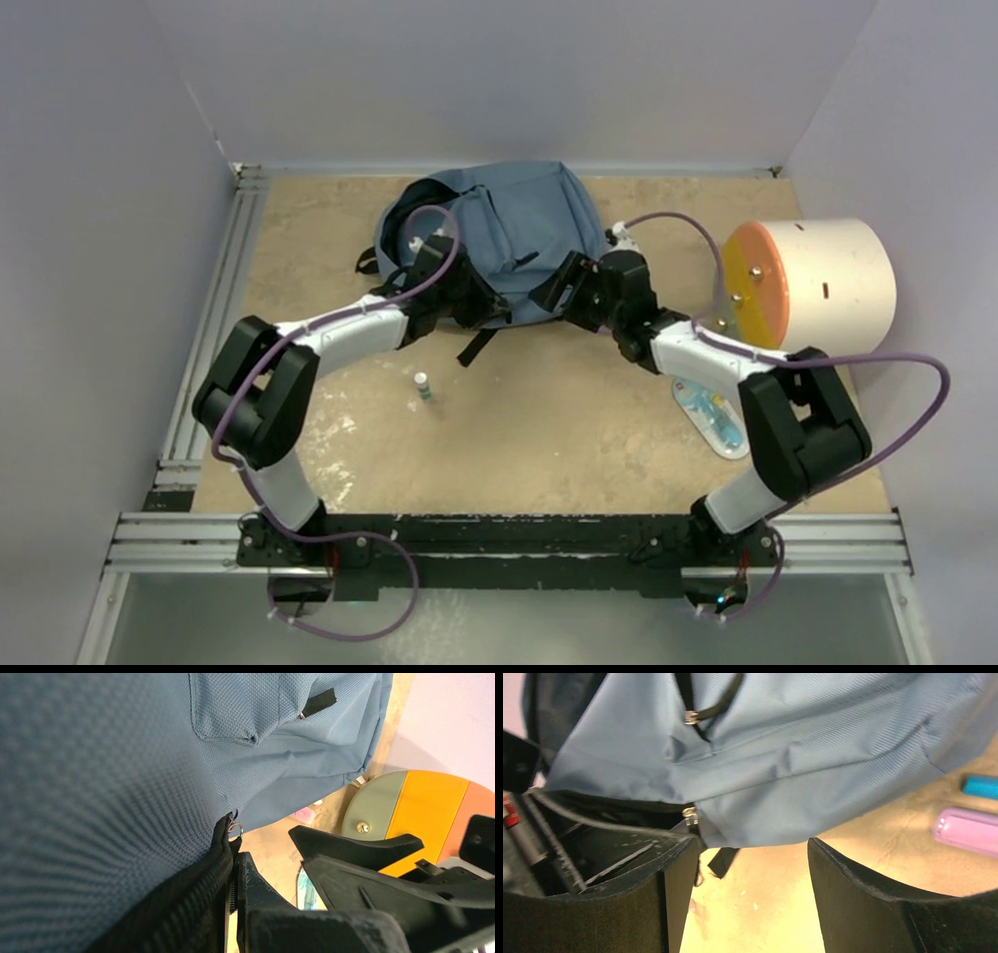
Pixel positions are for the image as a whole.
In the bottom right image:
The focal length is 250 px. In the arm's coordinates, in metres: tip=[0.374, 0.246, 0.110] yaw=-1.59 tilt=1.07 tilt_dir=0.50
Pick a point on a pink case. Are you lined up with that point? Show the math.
Pink case: pixel (967, 829)
Where the gripper would land if lowered vertically: (786, 838)
Gap right in the picture ≈ 0.095 m
Gap up in the picture ≈ 0.008 m
Picture right, in the arm's axes = (cos(yaw), sin(yaw)) = (cos(-1.59), sin(-1.59)) = (-0.019, -1.000)
Picture up, in the arm's axes = (-sin(yaw), cos(yaw)) = (1.000, -0.019)
Move = gap right × picture right + gap up × picture up = 0.095 × (-0.019, -1.000) + 0.008 × (1.000, -0.019) = (0.006, -0.095) m
New position = tip + move = (0.374, 0.246) + (0.006, -0.095) = (0.380, 0.151) m
Distance to move = √(0.006² + (-0.095)²) = 0.095 m
Lined up (within 0.02 m)? 0.095 ≥ 0.02, so no
